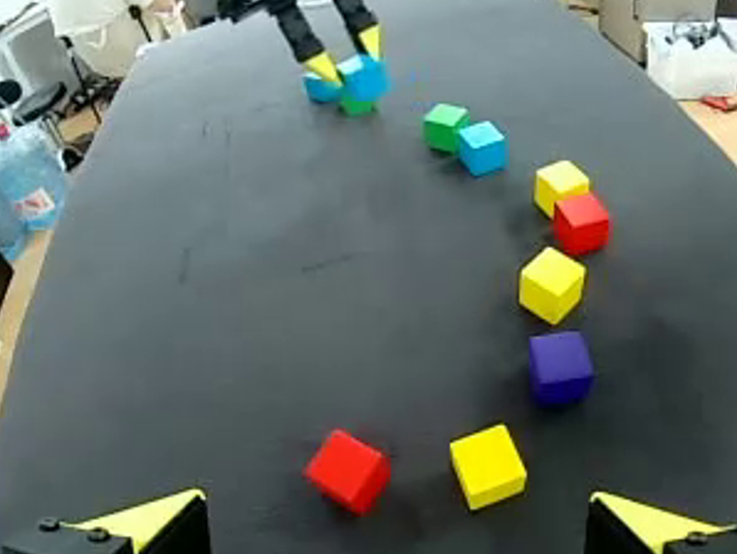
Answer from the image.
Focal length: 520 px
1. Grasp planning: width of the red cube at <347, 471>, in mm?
about 37mm
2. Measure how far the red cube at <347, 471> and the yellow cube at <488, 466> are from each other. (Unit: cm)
about 7.1cm
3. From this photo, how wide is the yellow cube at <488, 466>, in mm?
about 32mm
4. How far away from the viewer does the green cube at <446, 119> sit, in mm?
about 426mm
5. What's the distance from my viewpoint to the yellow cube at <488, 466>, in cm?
about 24.6cm
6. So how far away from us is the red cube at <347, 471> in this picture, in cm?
about 25.5cm
